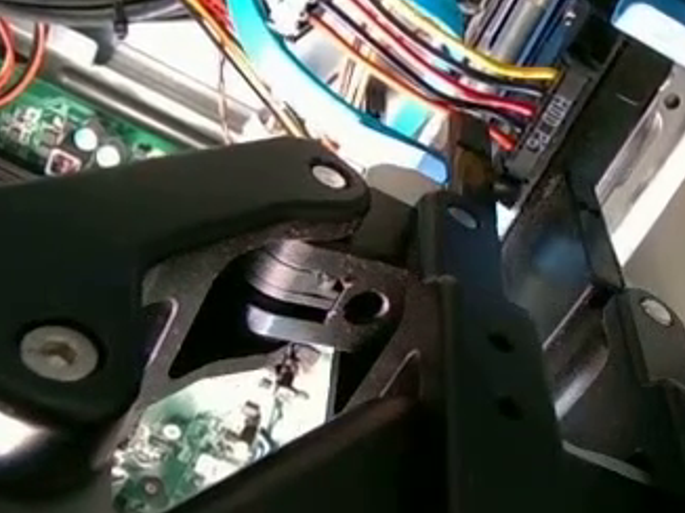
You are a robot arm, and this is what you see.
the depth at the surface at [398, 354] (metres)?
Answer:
Somewhere near 0.098m.
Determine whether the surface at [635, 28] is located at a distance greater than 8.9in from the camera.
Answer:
no
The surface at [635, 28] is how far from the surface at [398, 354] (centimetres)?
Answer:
Close to 8.0cm.
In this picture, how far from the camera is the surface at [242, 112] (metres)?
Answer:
Approximately 0.328m.
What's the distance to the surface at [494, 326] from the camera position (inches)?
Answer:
The depth is 3.6in.
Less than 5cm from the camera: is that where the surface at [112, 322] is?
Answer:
no
